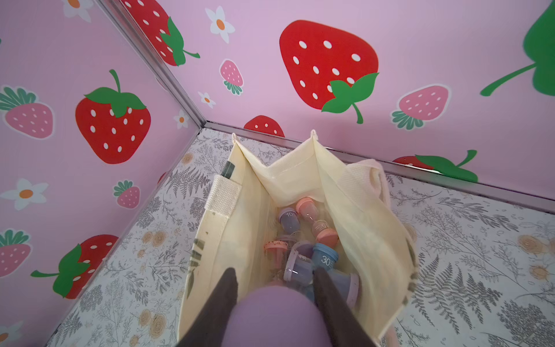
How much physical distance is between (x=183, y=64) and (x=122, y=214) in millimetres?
456

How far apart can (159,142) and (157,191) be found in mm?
152

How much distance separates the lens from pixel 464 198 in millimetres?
369

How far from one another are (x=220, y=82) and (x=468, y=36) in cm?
48.4

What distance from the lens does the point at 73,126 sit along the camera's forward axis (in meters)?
0.454

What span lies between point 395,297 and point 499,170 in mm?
381

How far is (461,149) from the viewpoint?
355 mm

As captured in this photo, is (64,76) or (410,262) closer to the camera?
(410,262)

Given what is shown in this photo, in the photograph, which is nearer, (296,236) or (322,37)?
(322,37)

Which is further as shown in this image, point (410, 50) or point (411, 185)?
point (411, 185)

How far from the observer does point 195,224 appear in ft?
1.663

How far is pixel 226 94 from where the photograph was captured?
0.554m

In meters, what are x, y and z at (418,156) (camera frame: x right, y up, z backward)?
(0.306, 0.028, -0.412)

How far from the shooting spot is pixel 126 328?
423 millimetres

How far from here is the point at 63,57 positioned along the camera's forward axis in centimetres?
41.5

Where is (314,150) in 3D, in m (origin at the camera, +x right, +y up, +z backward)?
(0.046, 0.021, -0.221)

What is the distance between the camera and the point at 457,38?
24.4 cm

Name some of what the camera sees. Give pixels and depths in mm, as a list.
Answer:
- purple hourglass (276,318): 70 mm
